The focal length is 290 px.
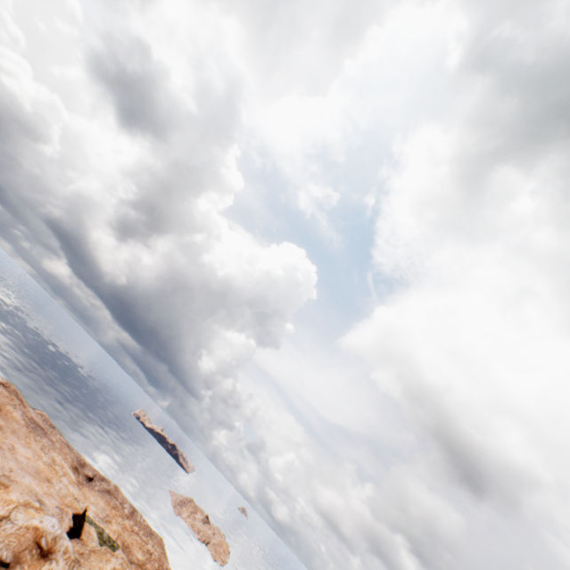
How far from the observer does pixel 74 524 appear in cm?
2649

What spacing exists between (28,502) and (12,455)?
4.73m

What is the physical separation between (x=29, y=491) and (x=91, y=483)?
62.0 feet

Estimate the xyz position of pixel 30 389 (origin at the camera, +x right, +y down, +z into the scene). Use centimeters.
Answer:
(-6185, 2551, 6945)

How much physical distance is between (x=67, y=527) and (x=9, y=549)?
9.63m

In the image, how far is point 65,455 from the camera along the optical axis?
33732mm

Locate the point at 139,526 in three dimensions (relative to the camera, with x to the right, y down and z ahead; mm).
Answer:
(-20806, 34700, 40895)

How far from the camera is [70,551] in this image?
19429 millimetres

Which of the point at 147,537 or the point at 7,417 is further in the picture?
the point at 147,537

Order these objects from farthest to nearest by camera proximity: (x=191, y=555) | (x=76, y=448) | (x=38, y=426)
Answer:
1. (x=191, y=555)
2. (x=76, y=448)
3. (x=38, y=426)

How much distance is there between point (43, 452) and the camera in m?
28.5

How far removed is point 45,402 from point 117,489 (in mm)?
45190

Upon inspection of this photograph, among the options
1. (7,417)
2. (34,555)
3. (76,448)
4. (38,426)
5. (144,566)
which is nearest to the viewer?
(34,555)

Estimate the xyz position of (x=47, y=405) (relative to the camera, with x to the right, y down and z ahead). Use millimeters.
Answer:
(-58551, 29841, 70457)

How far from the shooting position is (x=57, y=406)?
247 feet

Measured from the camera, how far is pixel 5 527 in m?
18.0

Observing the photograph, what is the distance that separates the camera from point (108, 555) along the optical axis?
2299 centimetres

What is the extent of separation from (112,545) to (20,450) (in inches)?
696

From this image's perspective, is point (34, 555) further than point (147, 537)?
No

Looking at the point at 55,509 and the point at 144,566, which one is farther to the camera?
the point at 144,566

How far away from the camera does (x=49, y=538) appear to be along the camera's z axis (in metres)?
19.0

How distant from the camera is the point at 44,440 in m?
30.3

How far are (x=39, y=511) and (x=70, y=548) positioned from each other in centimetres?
468
